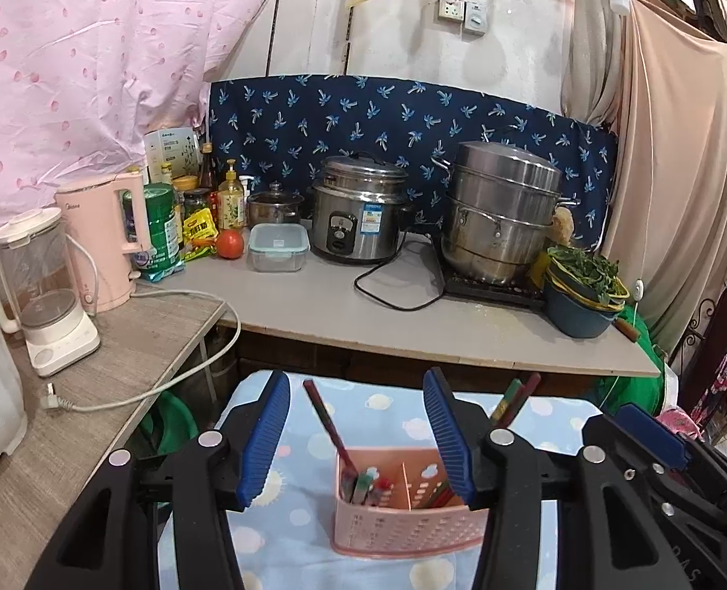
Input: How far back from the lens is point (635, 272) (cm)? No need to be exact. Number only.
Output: 84
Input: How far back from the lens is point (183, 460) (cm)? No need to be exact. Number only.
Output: 6
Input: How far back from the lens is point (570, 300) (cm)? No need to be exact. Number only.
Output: 64
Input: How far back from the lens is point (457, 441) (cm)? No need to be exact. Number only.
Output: 8
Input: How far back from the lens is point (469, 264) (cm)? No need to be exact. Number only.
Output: 75
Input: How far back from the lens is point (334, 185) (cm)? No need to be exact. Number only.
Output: 77
